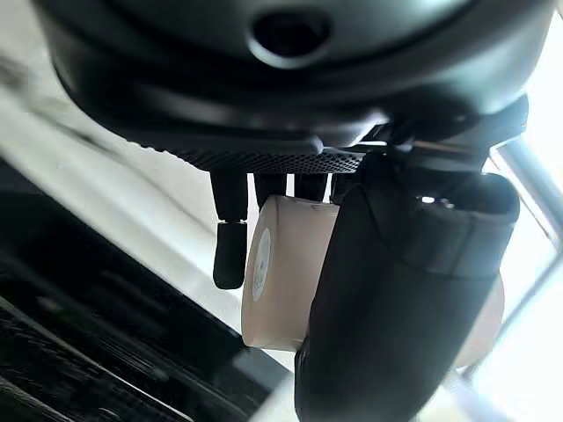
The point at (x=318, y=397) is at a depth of 8.4 cm.
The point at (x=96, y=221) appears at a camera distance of 36.1 cm.
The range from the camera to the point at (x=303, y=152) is 6.2 cm.
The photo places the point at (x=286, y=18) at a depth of 3.9 cm.
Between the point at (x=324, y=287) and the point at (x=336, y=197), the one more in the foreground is the point at (x=324, y=287).
